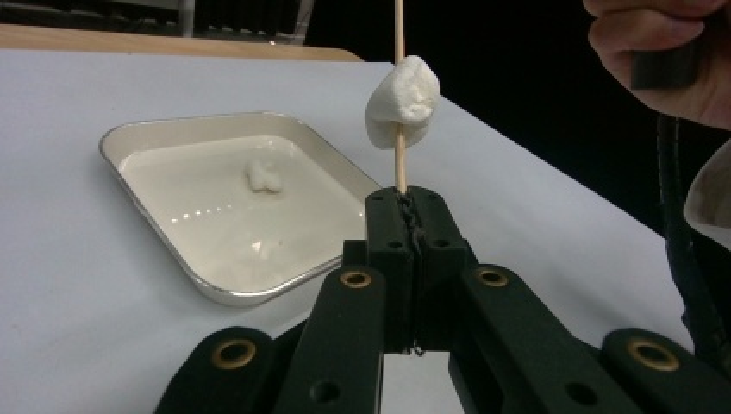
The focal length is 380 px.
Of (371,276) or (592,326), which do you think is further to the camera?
(592,326)

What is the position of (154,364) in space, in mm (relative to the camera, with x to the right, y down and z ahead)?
(-85, 64, 150)

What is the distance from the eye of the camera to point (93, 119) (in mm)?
253

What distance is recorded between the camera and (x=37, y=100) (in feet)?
0.81

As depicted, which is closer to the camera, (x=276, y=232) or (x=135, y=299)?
(x=135, y=299)

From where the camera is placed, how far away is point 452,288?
0.260ft

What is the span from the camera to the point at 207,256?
19.8 centimetres

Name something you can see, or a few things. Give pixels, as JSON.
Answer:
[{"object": "thin wooden skewer", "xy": [399, 163]}]

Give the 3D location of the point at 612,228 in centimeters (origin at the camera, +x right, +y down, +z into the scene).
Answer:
(28.1, 2.4, 42.3)

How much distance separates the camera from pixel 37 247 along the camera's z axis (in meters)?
0.17

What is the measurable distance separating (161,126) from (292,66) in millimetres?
247

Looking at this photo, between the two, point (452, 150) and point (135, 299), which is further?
point (452, 150)

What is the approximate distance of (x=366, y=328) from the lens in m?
0.06

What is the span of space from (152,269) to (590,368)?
18.8 centimetres

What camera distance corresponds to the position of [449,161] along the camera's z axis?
406 millimetres

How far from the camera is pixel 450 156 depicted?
418mm

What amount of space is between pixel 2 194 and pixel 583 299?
377 millimetres

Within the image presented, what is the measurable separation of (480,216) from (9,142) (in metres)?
0.33
